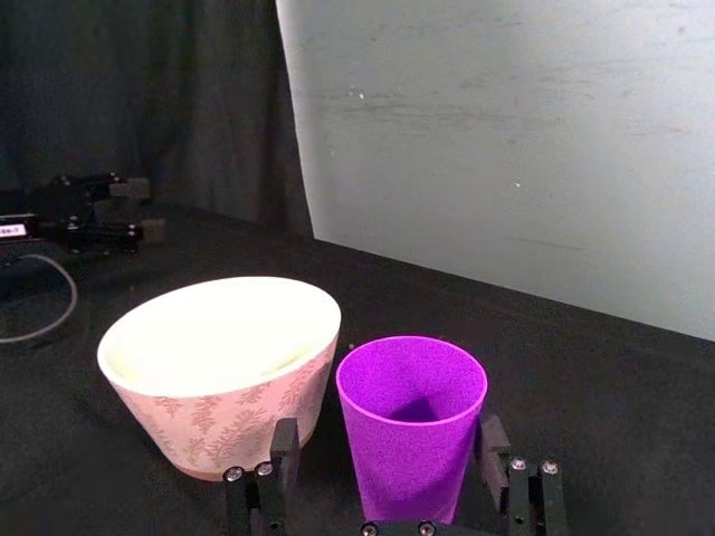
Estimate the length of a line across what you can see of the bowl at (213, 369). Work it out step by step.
Actual span ≈ 11.6 cm
Opposite edges: (134, 416), (340, 318)
Span in pixels = √((340 - 134)² + (416 - 318)²) = 228 px
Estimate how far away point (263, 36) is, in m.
0.832
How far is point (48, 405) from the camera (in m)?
0.311
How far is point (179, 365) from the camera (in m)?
0.291
